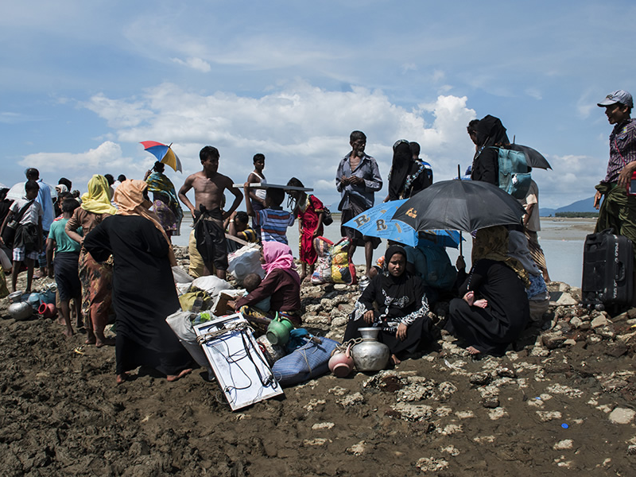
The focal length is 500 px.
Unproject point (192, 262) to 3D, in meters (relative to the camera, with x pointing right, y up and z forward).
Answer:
(-1.72, -0.33, 6.87)

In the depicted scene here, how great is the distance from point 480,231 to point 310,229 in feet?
10.6

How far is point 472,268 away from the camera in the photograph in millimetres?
4769

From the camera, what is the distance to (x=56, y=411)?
400 cm

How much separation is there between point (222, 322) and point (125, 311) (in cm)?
97

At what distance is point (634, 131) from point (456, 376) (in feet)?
9.77

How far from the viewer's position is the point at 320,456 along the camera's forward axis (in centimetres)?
326

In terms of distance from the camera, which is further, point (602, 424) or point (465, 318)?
point (465, 318)

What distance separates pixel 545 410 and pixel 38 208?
27.1ft

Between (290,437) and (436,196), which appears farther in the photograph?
(436,196)

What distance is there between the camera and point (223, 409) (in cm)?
407

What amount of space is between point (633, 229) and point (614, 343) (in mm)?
1180

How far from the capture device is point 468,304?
4719 mm

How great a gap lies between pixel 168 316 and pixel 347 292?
2.94m

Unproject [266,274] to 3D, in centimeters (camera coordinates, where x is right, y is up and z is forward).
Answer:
(-57, -40, 552)

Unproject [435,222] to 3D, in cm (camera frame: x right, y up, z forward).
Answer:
(107, 14, 451)

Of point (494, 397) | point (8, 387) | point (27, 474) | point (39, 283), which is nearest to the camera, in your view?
point (27, 474)

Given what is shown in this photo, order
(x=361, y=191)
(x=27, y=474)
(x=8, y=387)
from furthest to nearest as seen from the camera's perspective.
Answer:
(x=361, y=191) → (x=8, y=387) → (x=27, y=474)

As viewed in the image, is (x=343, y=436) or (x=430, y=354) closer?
(x=343, y=436)

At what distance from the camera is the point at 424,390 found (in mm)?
4027

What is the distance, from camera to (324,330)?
591 centimetres

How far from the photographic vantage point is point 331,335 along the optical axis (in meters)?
5.75

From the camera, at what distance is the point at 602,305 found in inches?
196
